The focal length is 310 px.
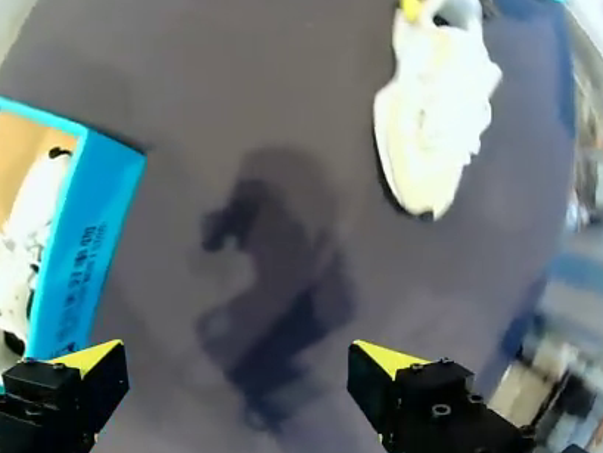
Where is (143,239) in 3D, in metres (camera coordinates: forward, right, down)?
(0.326, -0.180, 0.015)

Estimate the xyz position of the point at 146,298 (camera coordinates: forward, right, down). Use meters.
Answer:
(0.331, -0.181, 0.087)

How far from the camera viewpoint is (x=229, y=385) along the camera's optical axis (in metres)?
0.353

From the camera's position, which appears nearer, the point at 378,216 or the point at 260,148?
the point at 260,148

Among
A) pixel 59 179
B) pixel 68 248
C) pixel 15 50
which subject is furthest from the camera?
pixel 15 50

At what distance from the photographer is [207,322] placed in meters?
0.344

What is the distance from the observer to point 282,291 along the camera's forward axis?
13.94 inches

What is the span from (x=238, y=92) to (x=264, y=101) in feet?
0.107

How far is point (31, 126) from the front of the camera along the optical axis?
284 millimetres

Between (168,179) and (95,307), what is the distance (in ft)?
0.614

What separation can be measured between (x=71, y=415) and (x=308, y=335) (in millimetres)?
327

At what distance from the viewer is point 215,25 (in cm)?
32.0

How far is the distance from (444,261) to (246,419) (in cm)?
33.5

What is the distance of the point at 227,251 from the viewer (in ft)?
1.121

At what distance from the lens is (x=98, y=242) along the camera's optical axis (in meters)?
0.270

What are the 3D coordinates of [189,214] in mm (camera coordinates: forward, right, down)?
(332, -124, -13)

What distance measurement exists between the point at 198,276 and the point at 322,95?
0.256m

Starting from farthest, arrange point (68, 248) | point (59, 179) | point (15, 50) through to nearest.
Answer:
point (15, 50), point (59, 179), point (68, 248)

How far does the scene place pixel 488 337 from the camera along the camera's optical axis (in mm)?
408

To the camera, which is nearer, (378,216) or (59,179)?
(59,179)

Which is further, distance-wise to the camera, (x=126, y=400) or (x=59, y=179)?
(x=126, y=400)

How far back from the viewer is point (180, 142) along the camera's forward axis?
0.325 metres

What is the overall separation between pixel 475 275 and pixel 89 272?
0.487m
